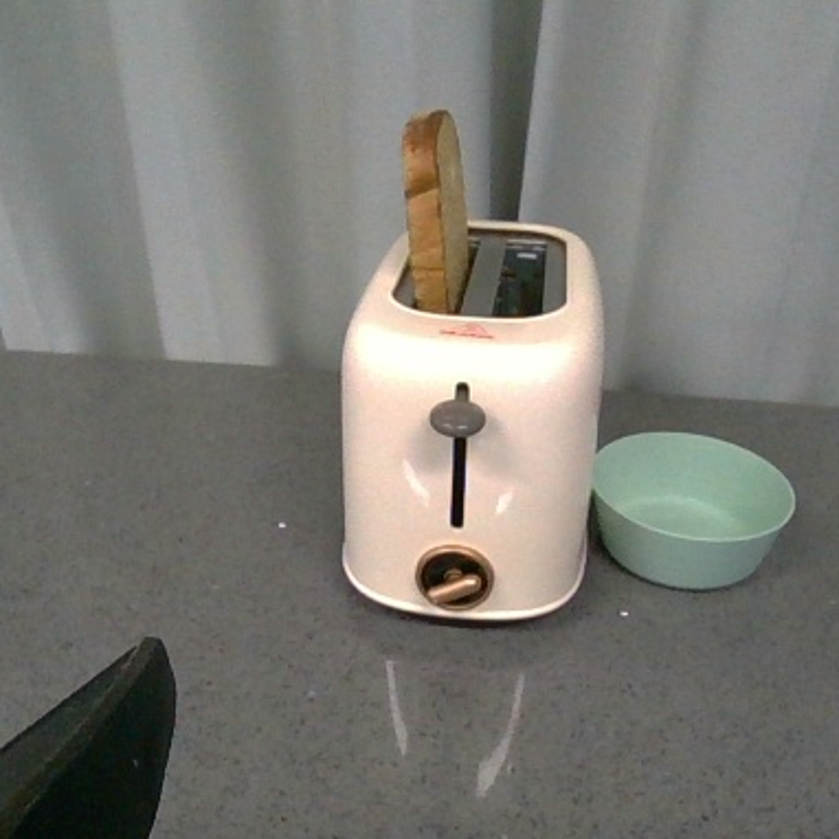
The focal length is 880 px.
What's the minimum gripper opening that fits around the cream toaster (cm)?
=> About 11.8 centimeters across.
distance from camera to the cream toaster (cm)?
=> Looks like 37.4 centimeters.
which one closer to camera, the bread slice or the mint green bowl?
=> The bread slice, I think.
